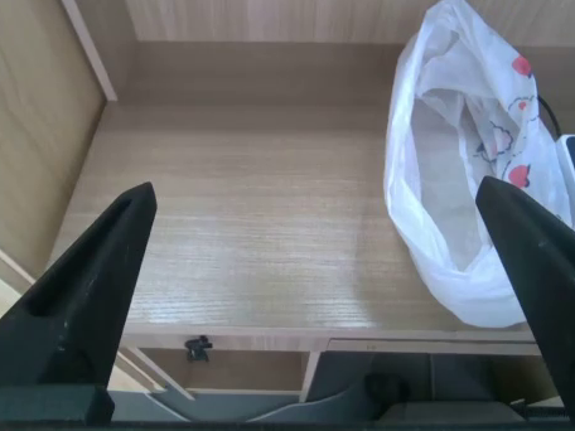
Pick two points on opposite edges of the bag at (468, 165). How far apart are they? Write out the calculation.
Real size ≈ 33.7 cm
Edges: (428, 11), (509, 324)
Apparent size = √((509 - 428)² + (324 - 11)²) = 323 px
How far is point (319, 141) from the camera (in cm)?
55.4
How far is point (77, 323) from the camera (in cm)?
8.1
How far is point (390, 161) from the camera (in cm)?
39.1
